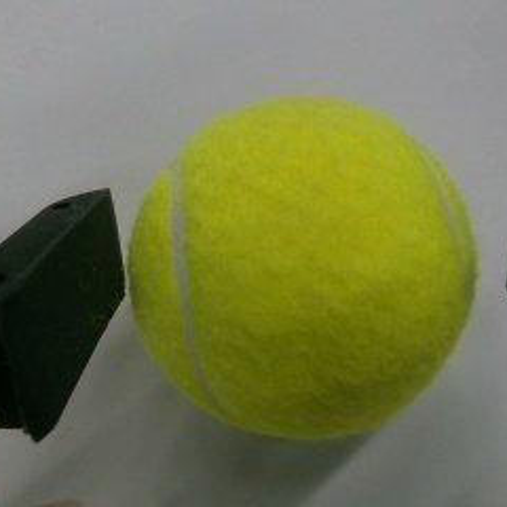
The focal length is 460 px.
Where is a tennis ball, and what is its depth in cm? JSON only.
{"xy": [305, 263], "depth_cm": 6.5}
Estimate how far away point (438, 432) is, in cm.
11.8
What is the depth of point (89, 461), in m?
0.105
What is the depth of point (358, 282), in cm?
6.5
